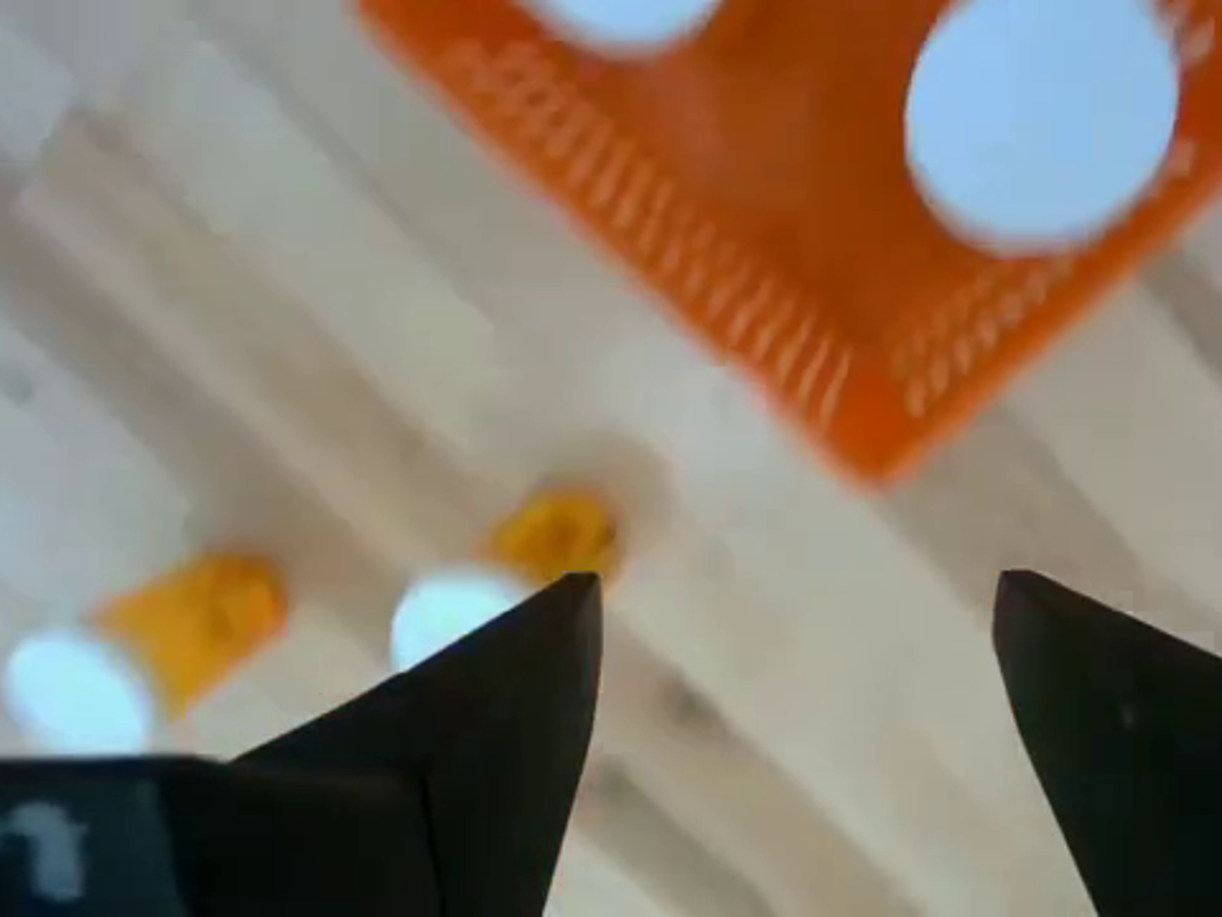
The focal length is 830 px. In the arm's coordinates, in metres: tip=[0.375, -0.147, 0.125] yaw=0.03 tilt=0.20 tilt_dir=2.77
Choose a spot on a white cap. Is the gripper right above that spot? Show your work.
White cap: at (1045, 77)
Where the gripper would land: (841, 464)
Offset right in the image ≈ 0.033 m
Offset up in the image ≈ 0.073 m
Image right, in the arm's axes = (cos(yaw), sin(yaw)) = (cos(0.03), sin(0.03)) = (1.000, 0.030)
Image up, in the arm's axes = (-sin(yaw), cos(yaw)) = (-0.030, 1.000)
Move = offset right × image right + offset up × image up = 0.033 × (1.000, 0.030) + 0.073 × (-0.030, 1.000) = (0.031, 0.074) m
Target = tip + move = (0.375, -0.147) + (0.031, 0.074) = (0.406, -0.073) m
Distance to move = √(0.031² + 0.074²) = 0.080 m
Lined up (within 0.02 m)? 0.080 ≥ 0.02, so no
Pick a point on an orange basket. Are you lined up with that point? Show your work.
Orange basket: at (716, 151)
Where the gripper would land: (841, 464)
Offset right in the image ≈ -0.037 m
Offset up in the image ≈ 0.069 m
Image right, in the arm's axes = (cos(yaw), sin(yaw)) = (cos(0.03), sin(0.03)) = (1.000, 0.030)
Image up, in the arm's axes = (-sin(yaw), cos(yaw)) = (-0.030, 1.000)
Move = offset right × image right + offset up × image up = -0.037 × (1.000, 0.030) + 0.069 × (-0.030, 1.000) = (-0.039, 0.068) m
Target = tip + move = (0.375, -0.147) + (-0.039, 0.068) = (0.336, -0.079) m
Distance to move = √((-0.039)² + 0.068²) = 0.078 m
Lined up (within 0.02 m)? 0.078 ≥ 0.02, so no
